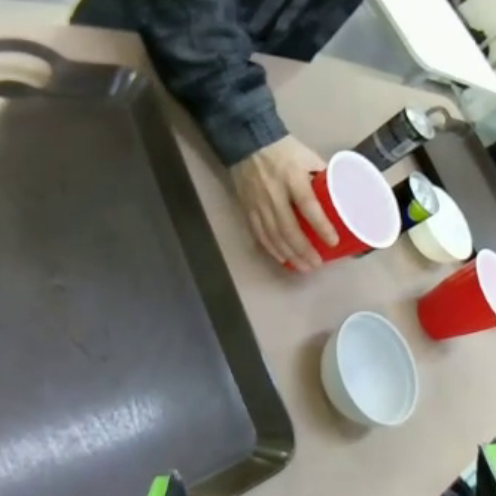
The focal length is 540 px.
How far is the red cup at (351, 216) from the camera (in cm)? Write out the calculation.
Physical size ~ 8.7 cm
Edge pixels: (324, 171), (370, 248)
Size in the image = sqrt((370 - 324)**2 + (248 - 171)**2) = 90 px
Distance from the camera = focal length * physical size / size in the image = 540 * 8.7 / 90 = 52.2 cm
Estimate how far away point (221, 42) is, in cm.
49.3
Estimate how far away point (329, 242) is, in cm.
51.4
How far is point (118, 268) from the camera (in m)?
0.411
